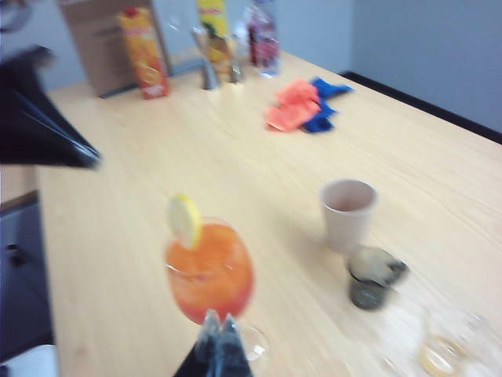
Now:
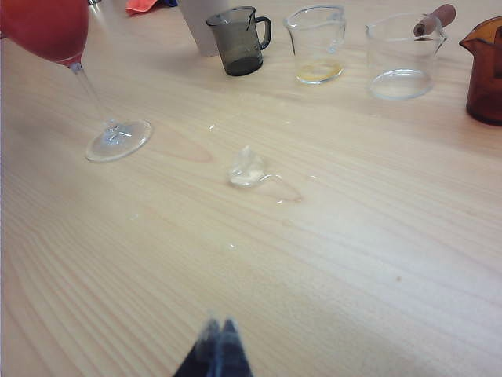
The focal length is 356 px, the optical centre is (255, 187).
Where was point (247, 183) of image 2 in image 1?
out of view
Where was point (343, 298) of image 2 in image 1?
out of view
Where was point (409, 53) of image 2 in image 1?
out of view
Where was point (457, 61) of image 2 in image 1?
out of view
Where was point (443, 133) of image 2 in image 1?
out of view
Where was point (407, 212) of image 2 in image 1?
out of view
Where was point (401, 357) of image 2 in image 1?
out of view
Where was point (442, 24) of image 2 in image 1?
out of view
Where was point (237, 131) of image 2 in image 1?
out of view
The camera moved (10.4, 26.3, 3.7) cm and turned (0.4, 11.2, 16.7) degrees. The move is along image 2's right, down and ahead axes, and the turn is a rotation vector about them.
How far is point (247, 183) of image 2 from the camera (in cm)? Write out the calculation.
Match in image 1: out of view, so can't triangulate
Depth by eye ≈ 28.9 cm
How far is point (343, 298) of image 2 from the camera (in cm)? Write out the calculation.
Match in image 1: out of view, so can't triangulate
Depth by eye ≈ 20.0 cm
